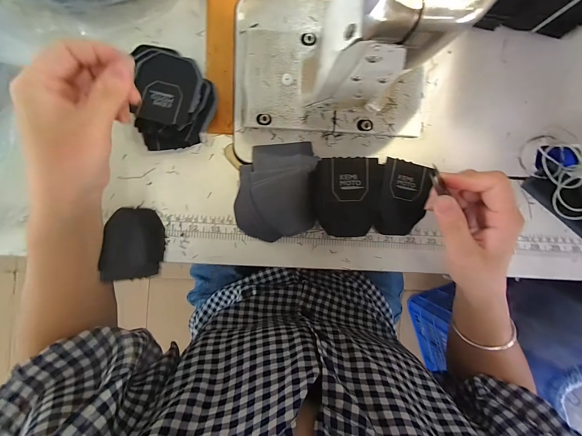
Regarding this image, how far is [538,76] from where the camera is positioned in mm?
302

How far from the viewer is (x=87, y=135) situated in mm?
185

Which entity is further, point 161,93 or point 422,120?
point 422,120

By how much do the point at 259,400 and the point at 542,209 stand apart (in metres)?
0.377

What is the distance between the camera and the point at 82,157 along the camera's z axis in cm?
18.8

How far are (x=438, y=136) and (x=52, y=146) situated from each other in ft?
1.185

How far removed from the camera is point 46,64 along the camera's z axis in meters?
0.181

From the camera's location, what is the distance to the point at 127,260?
0.272 m

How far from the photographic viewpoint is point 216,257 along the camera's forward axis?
0.314 meters

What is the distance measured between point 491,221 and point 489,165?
142 millimetres

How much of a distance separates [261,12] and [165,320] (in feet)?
3.494

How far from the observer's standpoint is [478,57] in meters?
0.302

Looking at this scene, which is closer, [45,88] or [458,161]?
[45,88]

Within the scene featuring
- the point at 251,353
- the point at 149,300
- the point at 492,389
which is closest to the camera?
the point at 251,353

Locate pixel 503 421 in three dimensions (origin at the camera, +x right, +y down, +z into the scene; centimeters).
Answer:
(18.7, 17.9, 24.0)

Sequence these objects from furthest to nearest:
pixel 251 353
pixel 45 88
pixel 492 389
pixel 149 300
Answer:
pixel 149 300, pixel 492 389, pixel 251 353, pixel 45 88

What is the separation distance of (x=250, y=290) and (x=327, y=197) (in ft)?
0.684

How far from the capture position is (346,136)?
0.313m

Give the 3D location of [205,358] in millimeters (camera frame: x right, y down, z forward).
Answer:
(-82, 136, 263)

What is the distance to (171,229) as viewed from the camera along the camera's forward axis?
0.312m

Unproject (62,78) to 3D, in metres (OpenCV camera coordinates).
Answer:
(-0.158, -0.097, 0.188)

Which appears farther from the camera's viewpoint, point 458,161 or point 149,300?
point 149,300

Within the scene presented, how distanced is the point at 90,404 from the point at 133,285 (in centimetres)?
92.9
